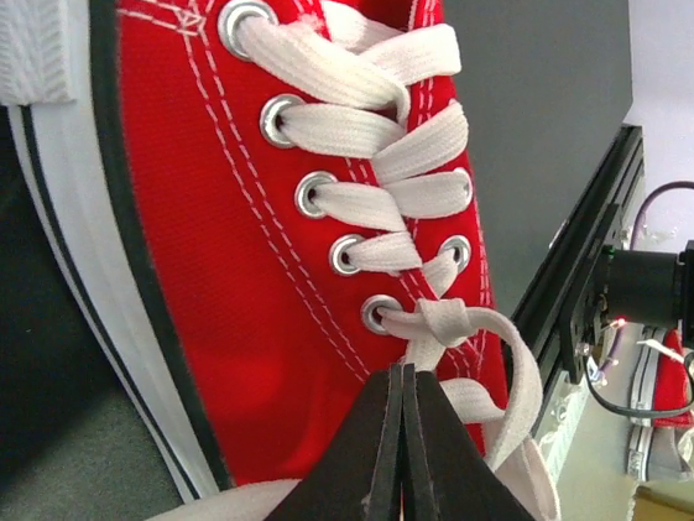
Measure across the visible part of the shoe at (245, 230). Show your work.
True span: about 8.0 cm
Edges: (65, 273), (470, 177)
Span in pixels = sqrt((470 - 65)^2 + (273 - 177)^2) = 416 px
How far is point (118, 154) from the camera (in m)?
0.072
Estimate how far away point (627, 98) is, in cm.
54.6
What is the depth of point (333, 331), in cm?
10.6
